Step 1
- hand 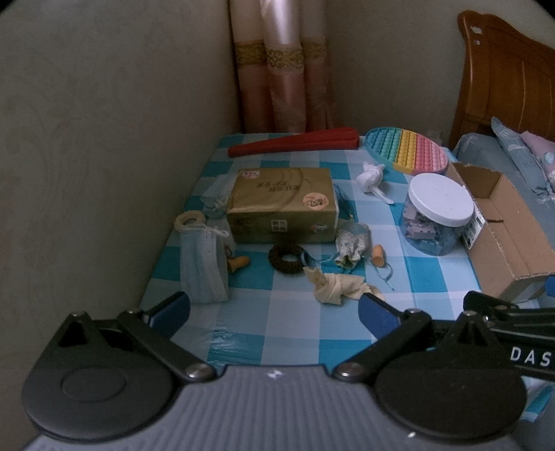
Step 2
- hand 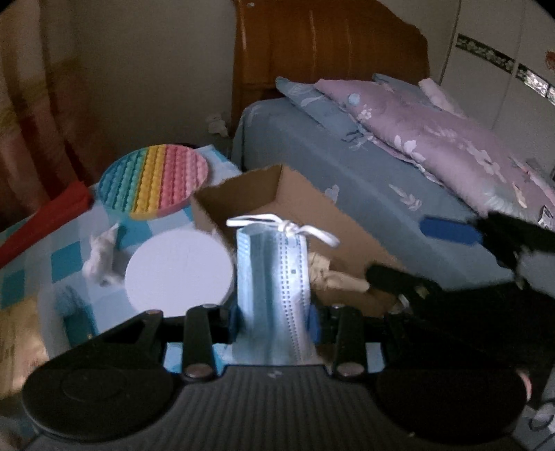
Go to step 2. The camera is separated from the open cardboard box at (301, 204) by 34.5 centimeters.
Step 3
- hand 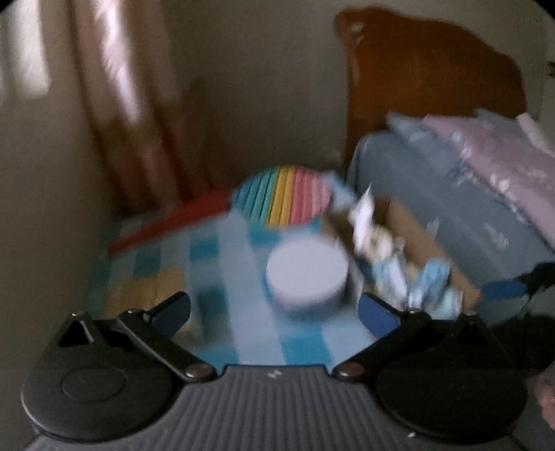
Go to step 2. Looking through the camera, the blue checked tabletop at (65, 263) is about 27.3 centimeters away.
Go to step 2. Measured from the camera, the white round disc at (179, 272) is 21.2 centimeters away.
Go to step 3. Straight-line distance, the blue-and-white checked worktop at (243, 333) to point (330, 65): 120.2 centimeters.
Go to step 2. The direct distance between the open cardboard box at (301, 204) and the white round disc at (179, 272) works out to 19.2 centimeters.
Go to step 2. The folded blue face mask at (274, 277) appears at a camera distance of 12.8 centimeters.
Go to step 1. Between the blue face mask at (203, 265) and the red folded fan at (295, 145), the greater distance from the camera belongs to the red folded fan.
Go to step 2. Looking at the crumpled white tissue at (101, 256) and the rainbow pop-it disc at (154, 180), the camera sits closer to the crumpled white tissue.
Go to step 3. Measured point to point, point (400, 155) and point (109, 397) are 108.6 centimeters apart.
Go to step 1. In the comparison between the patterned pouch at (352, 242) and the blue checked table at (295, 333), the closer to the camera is the blue checked table.
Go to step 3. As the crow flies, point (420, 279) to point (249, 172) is 112.6 centimeters.
